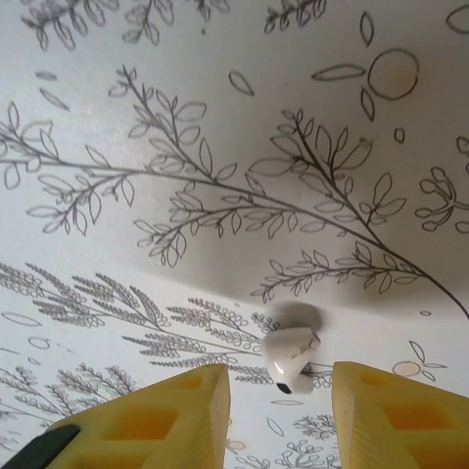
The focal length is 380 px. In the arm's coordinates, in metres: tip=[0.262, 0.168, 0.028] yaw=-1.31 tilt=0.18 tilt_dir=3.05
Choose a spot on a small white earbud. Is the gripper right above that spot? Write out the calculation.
Small white earbud: pixel (289, 350)
Where the gripper would land: (283, 329)
Gap right in the picture: about 0.001 m
Gap up in the picture: about -0.004 m
Picture right, in the arm's axes = (cos(yaw), sin(yaw)) = (cos(-1.31), sin(-1.31)) = (0.258, -0.966)
Picture up, in the arm's axes = (-sin(yaw), cos(yaw)) = (0.966, 0.258)
Move = gap right * picture right + gap up * picture up = 0.001 * (0.258, -0.966) + (-0.004) * (0.966, 0.258) = (-0.004, -0.002) m
New position = tip + move = (0.262, 0.168) + (-0.004, -0.002) = (0.258, 0.166) m
Length of the move = sqrt((-0.004)^2 + (-0.002)^2) = 0.004 m
Lined up (within 0.02 m)? 0.004 < 0.02, so yes
